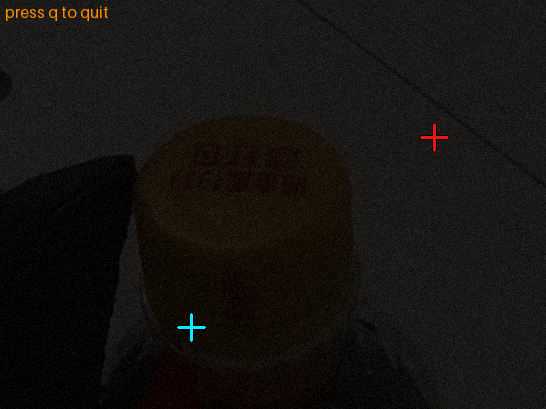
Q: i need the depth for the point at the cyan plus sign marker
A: Depth: 0.097 metres.
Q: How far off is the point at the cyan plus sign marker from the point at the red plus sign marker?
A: My estimate is 0.307 metres.
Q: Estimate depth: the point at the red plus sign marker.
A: Looks like 0.386 metres.
